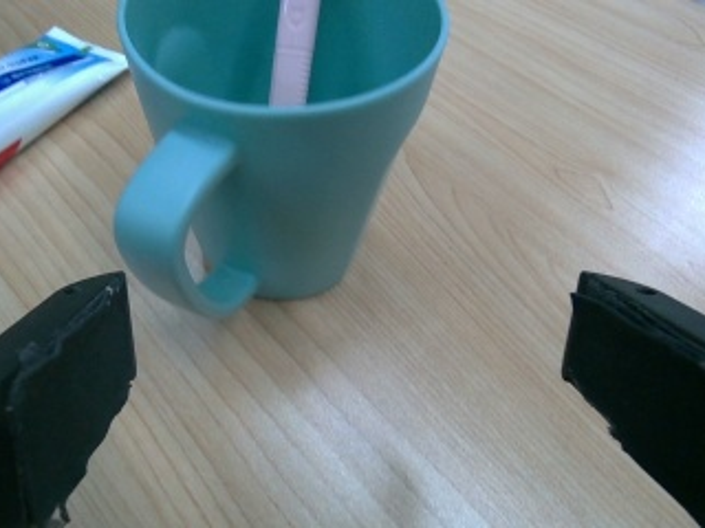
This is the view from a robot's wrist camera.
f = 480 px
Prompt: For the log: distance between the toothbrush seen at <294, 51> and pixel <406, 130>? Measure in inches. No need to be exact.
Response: around 2 inches

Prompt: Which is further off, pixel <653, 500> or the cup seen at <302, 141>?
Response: pixel <653, 500>

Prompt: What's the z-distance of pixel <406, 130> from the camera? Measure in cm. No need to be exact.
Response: around 13 centimetres

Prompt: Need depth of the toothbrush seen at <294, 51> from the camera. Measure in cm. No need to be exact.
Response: around 15 centimetres

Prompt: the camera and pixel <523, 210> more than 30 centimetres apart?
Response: no

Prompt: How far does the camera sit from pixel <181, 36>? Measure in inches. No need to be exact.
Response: around 6 inches

